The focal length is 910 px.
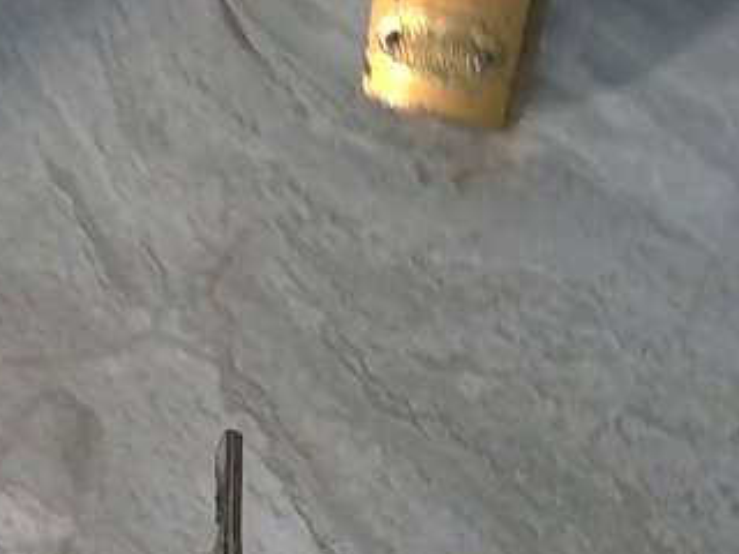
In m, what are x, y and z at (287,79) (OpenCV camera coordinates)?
(-0.018, -0.041, 0.193)

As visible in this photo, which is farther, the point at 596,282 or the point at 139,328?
the point at 139,328

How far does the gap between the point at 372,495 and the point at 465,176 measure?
2.49 inches

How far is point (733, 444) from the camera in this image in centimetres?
15.3

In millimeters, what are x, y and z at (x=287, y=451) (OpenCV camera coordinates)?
(-17, 36, 183)

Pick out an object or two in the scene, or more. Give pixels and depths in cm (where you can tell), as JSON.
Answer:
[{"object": "key", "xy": [225, 545]}, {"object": "padlock", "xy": [456, 35], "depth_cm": 16.0}]

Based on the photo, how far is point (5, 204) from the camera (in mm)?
221

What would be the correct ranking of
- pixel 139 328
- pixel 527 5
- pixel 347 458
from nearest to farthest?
pixel 527 5, pixel 347 458, pixel 139 328

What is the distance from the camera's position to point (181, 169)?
20.1 centimetres

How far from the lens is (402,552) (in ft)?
0.560

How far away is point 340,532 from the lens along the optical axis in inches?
6.93

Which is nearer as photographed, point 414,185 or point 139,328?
point 414,185

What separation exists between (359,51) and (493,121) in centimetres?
3.8

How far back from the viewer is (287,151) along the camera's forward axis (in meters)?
0.191

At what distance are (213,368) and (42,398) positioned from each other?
50mm

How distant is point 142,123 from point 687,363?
0.126 m

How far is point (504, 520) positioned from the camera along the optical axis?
6.47 inches

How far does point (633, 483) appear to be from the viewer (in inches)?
6.20
